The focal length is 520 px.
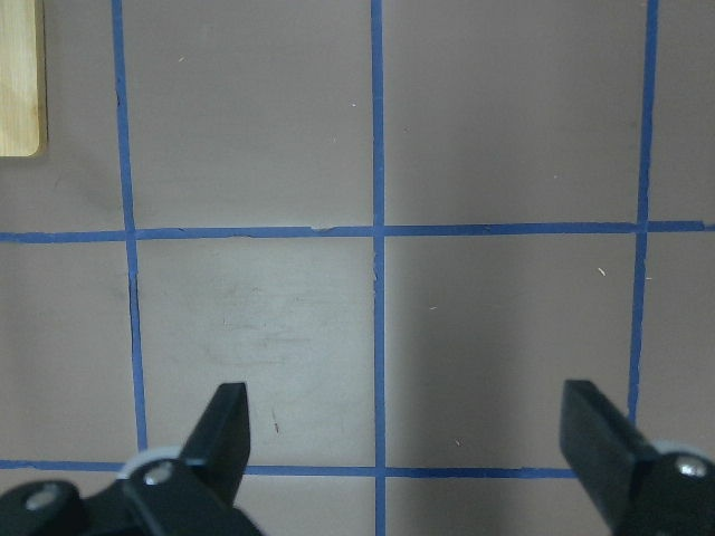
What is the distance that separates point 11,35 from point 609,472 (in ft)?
1.94

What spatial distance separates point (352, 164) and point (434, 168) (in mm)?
75

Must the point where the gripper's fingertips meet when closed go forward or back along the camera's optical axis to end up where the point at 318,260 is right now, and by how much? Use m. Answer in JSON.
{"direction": "forward", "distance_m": 0.336}

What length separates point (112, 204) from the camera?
0.50 meters

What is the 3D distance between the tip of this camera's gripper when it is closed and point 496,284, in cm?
34.5

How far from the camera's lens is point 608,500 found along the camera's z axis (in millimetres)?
115

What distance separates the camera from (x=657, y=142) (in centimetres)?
46.3

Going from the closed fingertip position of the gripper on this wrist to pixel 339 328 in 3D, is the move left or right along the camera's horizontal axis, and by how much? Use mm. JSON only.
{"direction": "left", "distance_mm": 38}

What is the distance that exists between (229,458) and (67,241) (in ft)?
1.53

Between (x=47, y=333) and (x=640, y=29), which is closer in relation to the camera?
(x=640, y=29)

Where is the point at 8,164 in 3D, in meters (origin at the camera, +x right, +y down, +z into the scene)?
(-0.346, -0.099, 0.502)

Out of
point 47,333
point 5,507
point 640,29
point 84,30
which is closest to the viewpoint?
point 5,507

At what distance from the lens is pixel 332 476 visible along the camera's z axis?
1.698ft

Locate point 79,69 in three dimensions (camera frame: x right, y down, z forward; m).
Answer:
(-0.269, -0.185, 0.488)

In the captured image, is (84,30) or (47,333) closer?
(84,30)

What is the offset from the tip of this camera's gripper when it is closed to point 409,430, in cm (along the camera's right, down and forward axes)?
(3.0, 12.1, 34.8)

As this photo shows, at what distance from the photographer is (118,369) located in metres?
0.52

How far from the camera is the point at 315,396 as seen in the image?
20.06 inches

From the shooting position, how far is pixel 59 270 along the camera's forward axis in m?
0.51

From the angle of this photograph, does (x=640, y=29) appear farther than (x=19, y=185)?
No

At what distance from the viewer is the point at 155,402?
0.52m

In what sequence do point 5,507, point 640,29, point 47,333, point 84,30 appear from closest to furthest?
point 5,507 < point 640,29 < point 84,30 < point 47,333

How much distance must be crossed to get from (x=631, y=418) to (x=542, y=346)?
10.9cm

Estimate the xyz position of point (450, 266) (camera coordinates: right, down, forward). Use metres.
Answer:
(0.078, 0.000, 0.487)

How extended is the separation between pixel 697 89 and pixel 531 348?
0.891 feet

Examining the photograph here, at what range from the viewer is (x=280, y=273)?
498 mm

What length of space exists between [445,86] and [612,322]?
10.45 inches
